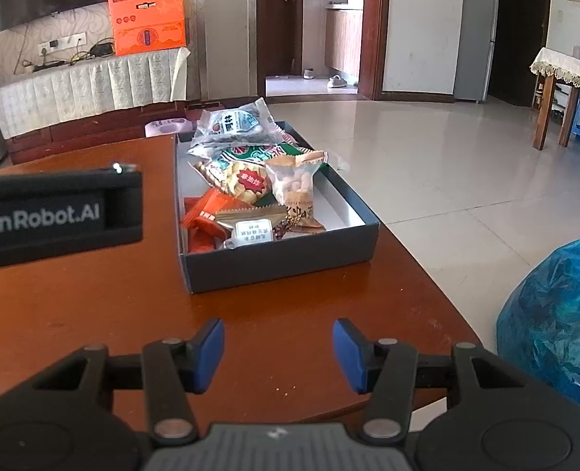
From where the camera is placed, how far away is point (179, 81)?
5.830ft

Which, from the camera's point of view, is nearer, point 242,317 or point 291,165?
point 242,317

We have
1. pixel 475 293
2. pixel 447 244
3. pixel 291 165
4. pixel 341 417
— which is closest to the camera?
pixel 341 417

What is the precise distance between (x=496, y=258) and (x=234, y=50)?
2.026 m

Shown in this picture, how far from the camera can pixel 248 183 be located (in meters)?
0.365

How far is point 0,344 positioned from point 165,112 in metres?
1.922

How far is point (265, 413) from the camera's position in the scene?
20.9cm

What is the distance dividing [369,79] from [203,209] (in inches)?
109.77

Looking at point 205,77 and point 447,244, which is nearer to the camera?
point 447,244

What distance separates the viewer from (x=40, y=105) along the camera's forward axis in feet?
5.155

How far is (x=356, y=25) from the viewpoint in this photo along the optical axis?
9.424 ft

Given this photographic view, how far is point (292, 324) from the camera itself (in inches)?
10.72

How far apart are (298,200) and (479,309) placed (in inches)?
31.28

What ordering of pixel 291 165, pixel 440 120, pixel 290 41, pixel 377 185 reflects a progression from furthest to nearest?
pixel 290 41 > pixel 440 120 > pixel 377 185 > pixel 291 165

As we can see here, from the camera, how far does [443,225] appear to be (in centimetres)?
123.7

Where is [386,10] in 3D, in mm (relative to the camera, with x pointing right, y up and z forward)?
(765, 1754, 2287)

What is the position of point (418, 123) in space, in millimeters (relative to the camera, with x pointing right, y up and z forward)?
(896, 782, 2270)

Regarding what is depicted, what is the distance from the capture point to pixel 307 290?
0.303m

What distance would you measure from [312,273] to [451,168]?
1.622 metres

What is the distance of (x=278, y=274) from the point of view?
1.020 ft

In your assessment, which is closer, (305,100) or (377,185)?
(377,185)

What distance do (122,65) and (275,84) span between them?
1.785 metres

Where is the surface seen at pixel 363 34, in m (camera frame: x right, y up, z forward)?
(0.621, 1.668, 2.561)
